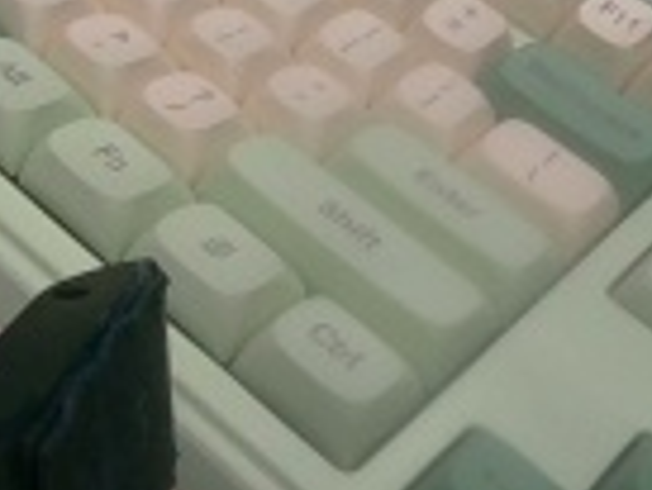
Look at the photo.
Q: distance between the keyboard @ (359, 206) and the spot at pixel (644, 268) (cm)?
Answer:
4.9
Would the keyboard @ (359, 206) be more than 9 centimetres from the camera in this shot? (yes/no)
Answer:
Yes
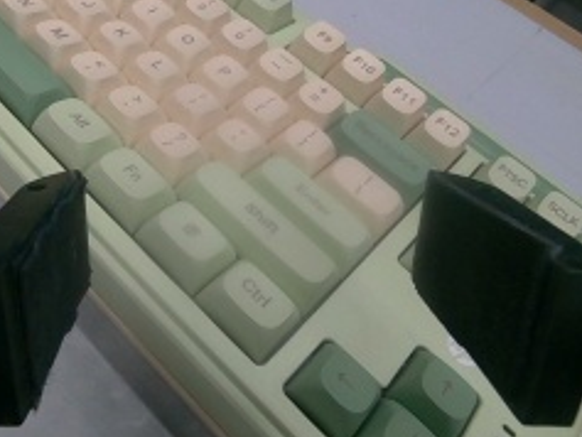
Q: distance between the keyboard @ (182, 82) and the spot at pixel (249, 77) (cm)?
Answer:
2.4
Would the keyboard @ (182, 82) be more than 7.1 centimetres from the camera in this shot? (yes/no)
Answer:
Yes
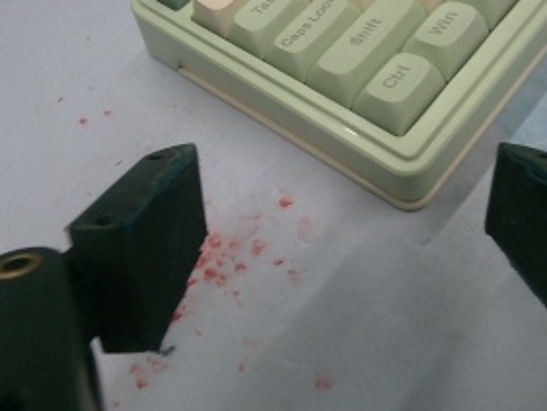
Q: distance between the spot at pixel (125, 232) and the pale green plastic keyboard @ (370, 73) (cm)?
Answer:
8.5
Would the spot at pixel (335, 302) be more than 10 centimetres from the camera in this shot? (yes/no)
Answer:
Yes
